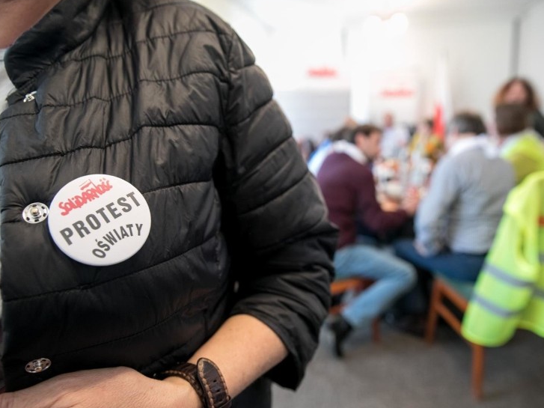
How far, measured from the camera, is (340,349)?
2163 mm

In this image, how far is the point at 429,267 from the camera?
2.11 metres

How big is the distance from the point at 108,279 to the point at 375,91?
7.02m

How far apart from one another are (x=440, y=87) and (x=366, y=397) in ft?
19.6

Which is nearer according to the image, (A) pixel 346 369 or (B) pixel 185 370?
(B) pixel 185 370

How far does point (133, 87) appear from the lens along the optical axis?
0.44 m

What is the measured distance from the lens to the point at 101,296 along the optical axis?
377mm

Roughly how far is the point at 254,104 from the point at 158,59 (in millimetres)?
128

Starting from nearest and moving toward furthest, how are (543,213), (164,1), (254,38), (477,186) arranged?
(164,1) → (543,213) → (477,186) → (254,38)

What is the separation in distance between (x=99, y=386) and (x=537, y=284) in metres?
1.80

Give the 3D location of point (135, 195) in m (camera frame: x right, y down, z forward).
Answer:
(-0.14, -0.01, 0.39)

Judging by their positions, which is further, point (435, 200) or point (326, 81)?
point (326, 81)

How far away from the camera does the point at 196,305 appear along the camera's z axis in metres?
0.46

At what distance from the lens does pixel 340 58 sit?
6.65 m

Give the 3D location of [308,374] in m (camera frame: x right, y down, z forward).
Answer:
(0.19, 0.89, 2.03)

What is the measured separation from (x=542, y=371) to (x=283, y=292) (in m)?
2.13

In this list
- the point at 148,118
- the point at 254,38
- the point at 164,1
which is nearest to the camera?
the point at 148,118

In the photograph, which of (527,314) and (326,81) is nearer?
(527,314)

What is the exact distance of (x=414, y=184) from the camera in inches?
127

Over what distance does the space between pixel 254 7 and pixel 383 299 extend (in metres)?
4.57

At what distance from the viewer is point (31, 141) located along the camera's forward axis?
0.38m

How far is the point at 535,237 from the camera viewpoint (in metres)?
1.54

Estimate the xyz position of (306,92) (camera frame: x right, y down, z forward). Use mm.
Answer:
(488, -1586, 5545)
